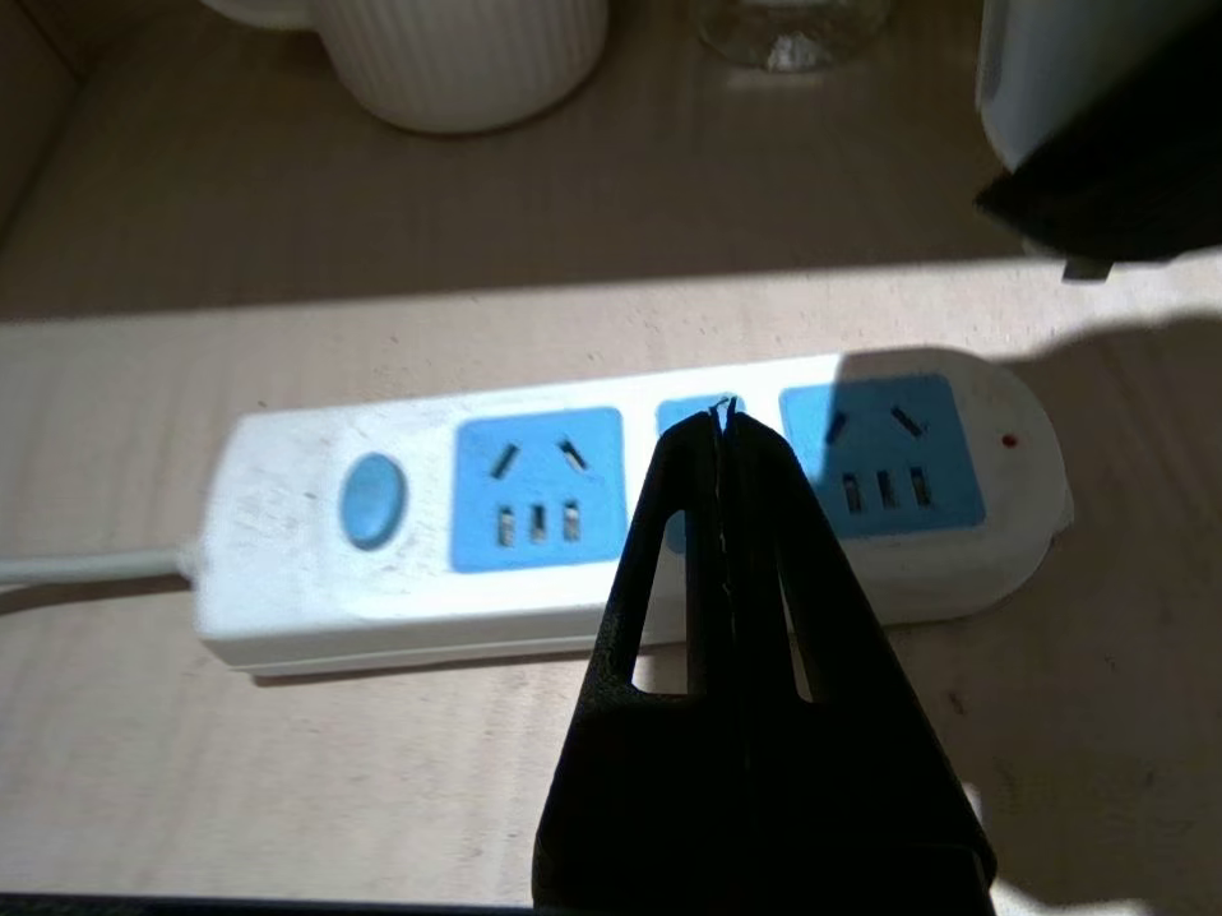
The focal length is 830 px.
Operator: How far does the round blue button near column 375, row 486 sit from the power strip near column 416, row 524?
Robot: around 1 cm
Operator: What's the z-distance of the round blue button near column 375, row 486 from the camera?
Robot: around 16 cm
